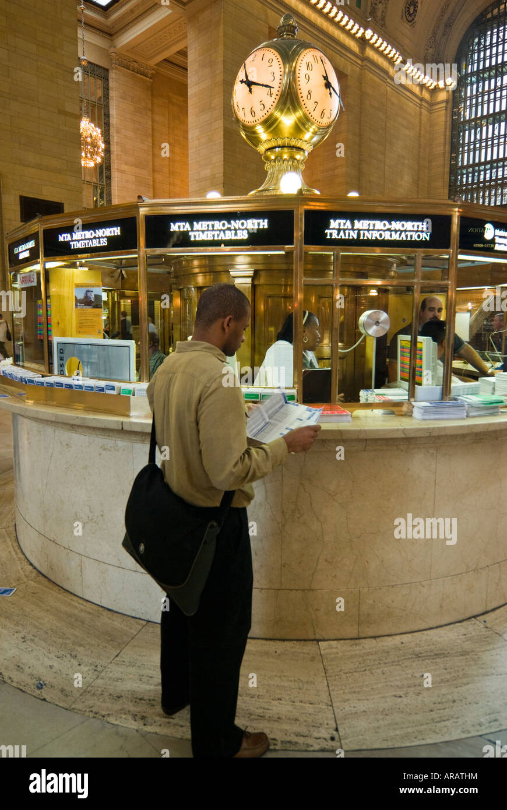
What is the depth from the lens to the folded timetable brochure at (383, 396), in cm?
414.1
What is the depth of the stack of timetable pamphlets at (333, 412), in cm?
349.4
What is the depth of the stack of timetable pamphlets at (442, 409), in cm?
363.3
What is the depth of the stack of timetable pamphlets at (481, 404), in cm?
379.7
